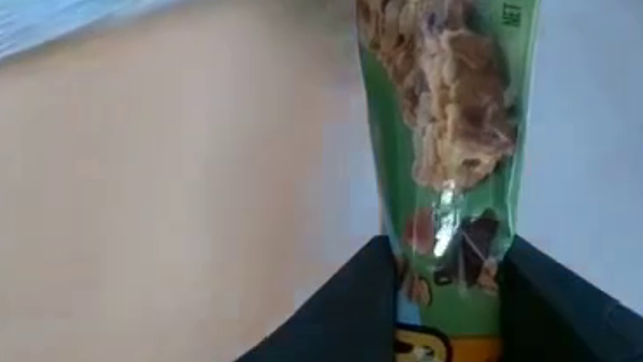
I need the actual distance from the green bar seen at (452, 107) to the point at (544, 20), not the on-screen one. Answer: about 21.5 centimeters
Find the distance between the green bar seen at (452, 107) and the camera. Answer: about 8.9 centimeters
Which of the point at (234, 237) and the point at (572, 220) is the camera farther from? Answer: the point at (572, 220)
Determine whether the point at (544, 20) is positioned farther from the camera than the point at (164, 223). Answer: yes
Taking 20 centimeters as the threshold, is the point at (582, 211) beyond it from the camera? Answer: yes
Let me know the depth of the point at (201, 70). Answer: about 22.5 centimeters
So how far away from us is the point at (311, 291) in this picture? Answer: about 21.0 centimeters
